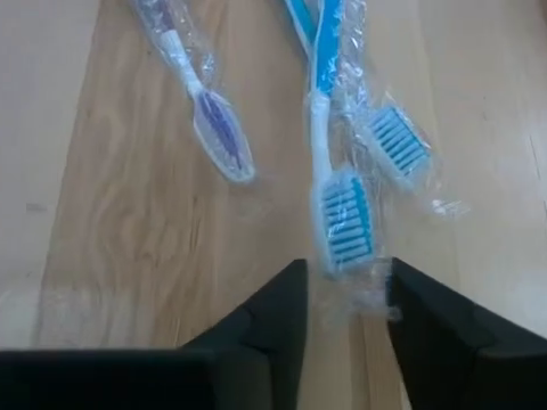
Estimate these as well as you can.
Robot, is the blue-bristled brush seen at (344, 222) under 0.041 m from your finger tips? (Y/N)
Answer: Y.
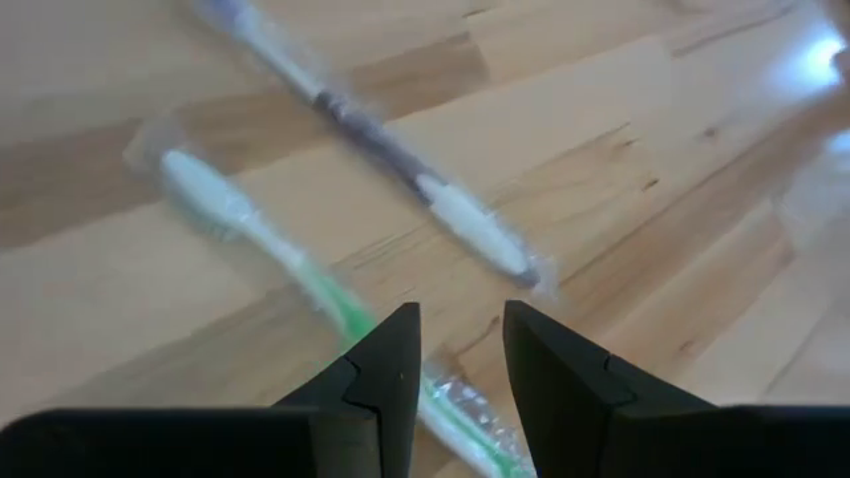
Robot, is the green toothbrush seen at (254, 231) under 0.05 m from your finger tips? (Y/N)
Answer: N.
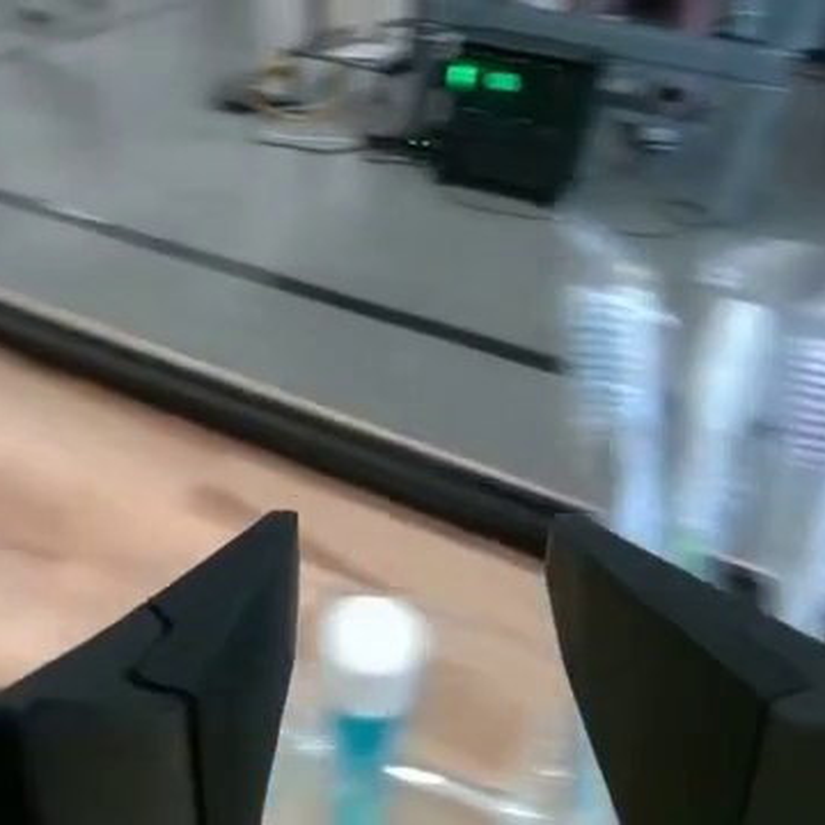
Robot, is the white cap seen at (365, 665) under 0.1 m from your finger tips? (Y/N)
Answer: Y.
